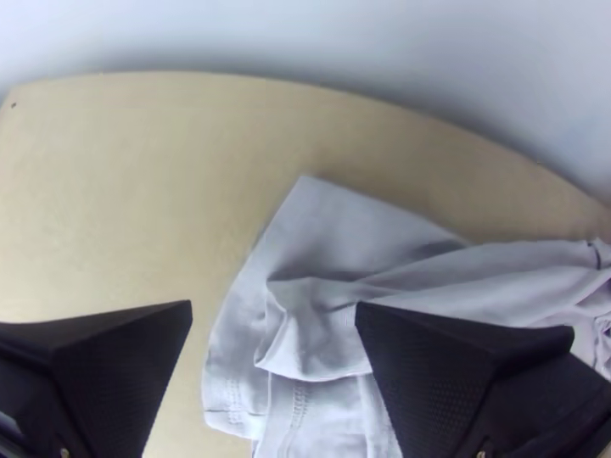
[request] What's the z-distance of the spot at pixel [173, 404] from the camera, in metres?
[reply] 0.130
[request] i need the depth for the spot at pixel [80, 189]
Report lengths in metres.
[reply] 0.151
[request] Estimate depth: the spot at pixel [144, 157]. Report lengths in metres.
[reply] 0.169
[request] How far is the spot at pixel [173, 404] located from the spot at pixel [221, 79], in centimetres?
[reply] 23.1
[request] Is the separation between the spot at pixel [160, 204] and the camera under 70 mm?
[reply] no
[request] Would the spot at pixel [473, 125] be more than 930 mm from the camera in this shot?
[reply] no
